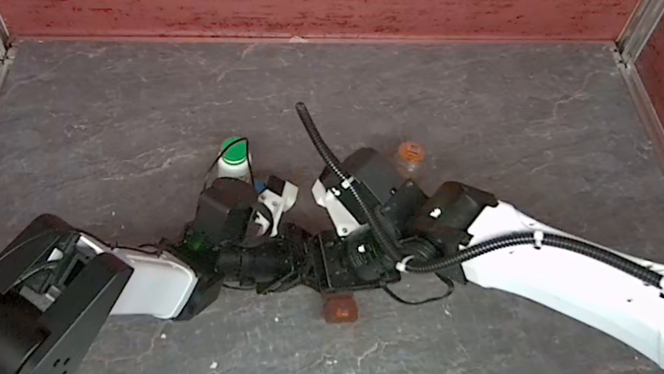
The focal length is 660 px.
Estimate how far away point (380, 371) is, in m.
0.866
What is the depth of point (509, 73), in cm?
119.3
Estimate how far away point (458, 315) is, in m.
0.913
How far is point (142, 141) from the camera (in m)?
1.103
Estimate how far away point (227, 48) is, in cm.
124.1
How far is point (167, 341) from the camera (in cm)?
89.3
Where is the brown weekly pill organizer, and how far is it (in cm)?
(342, 308), 86.5 cm
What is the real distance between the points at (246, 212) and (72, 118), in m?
0.496
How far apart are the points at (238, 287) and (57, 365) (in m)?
0.350
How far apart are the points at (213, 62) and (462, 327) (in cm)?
62.0
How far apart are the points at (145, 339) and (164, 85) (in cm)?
45.3
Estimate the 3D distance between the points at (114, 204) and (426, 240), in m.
0.584
